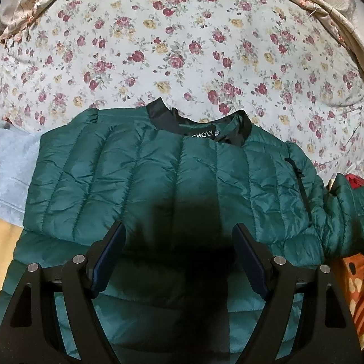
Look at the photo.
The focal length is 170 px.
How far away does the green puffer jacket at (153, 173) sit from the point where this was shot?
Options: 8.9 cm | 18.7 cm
18.7 cm

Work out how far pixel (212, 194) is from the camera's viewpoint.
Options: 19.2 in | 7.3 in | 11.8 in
7.3 in

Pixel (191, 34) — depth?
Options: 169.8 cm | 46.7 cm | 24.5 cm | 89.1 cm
24.5 cm

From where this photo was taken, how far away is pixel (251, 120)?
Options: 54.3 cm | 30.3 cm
30.3 cm

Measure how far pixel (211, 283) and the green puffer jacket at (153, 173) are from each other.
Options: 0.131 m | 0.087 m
0.131 m

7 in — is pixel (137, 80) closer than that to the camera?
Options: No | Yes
No

